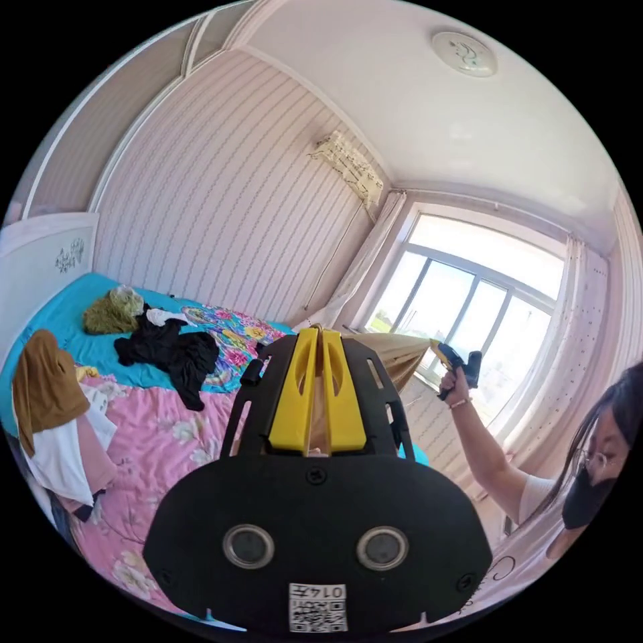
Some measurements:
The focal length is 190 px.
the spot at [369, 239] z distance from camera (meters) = 2.103
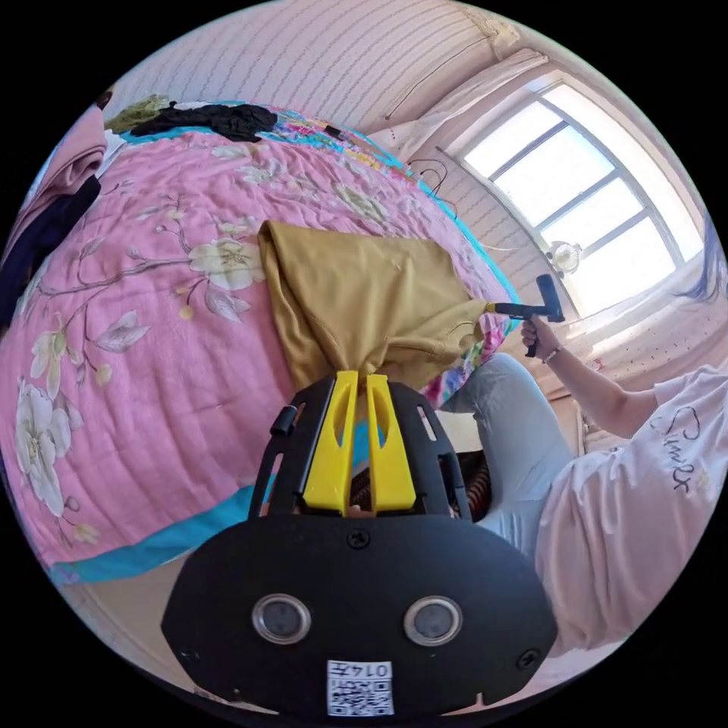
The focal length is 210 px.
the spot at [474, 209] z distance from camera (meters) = 1.281
